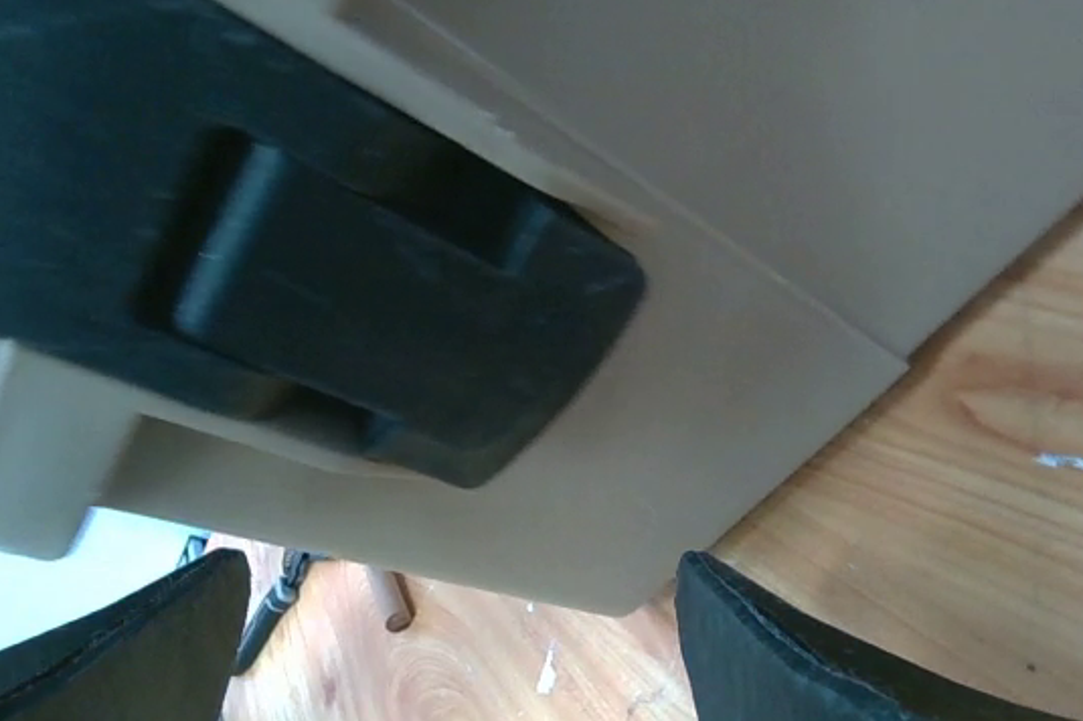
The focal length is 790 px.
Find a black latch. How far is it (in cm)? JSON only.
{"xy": [337, 252], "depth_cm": 9.9}
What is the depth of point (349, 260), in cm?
10.0
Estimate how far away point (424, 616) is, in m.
0.341
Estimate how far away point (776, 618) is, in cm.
10.8
